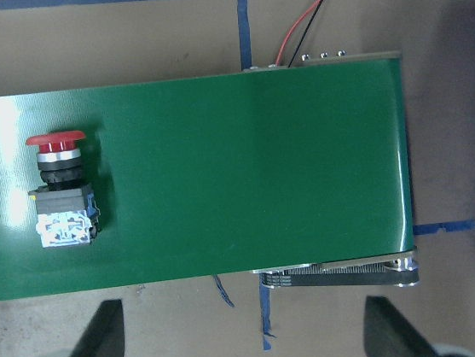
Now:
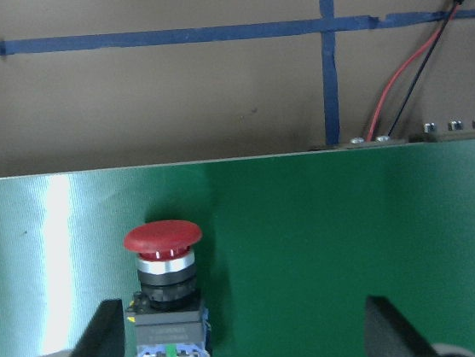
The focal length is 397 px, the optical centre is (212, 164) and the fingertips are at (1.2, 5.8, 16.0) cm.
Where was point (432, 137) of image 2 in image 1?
[305, 64]
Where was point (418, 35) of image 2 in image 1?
out of view
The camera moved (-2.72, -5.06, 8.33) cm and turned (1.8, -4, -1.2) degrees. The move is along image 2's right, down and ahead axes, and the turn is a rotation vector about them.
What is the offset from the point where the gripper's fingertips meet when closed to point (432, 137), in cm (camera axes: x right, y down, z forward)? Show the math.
Match in image 1: (305, 64)
Lens distortion: small
Without the rotation = (305, 64) rotated by (-1.8, 4, 1.2) degrees = (336, 78)
Disparity in x = 336 - 432 = -96 px
Pixels from centre = 336 - 212 = 124 px
Depth = (focal length · move right - pixels from centre · move ahead) / disparity = (397 · (-2.72) - 124 · 8.33) / (-96) = (-1079.84 - 1032.92) / (-96) = -2112.76 / (-96) = 22.0 cm
Right of the camera = (x - centre x) · depth / focal length = (432 - 212) · 22.0 / 397 = 12.2 cm
Down from the camera = (y - centre y) · depth / focal length = (137 - 164) · 22.0 / 397 = -1.5 cm
Offset = (right, down, depth) - fingertips = (12.2, -1.5, 22.0) - (1.2, 5.8, 16.0) = (11.0, -7.3, 6.0) cm
Would closing now pinch that exact spot? no
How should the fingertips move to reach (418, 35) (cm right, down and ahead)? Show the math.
Match in image 1: out of view, so can't triangulate
Depth ≈ 28.1 cm
Right of the camera = (x - centre x) · depth / focal length = (418 - 212) · 28.1 / 397 = 14.6 cm
Down from the camera = (y - centre y) · depth / focal length = (35 - 164) · 28.1 / 397 = -9.1 cm
Offset = (right, down, depth) - fingertips = (14.6, -9.1, 28.1) - (1.2, 5.8, 16.0) = (13.4, -14.9, 12.1) cm
Would closing now pinch that exact spot? no
